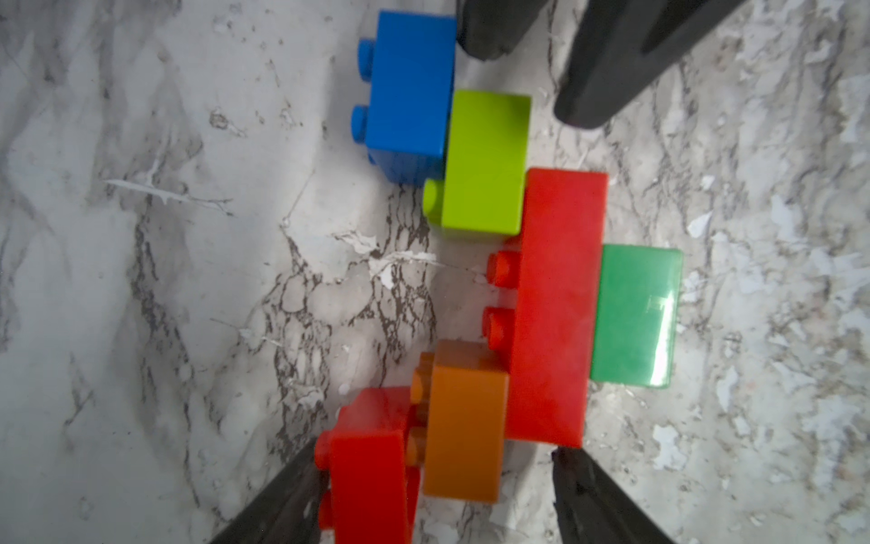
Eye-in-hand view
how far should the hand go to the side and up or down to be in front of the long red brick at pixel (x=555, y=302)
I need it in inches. 1.2 right; 1.9 up
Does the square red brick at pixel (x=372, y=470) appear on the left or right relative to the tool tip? left
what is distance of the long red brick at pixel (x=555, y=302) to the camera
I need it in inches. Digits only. 3.1
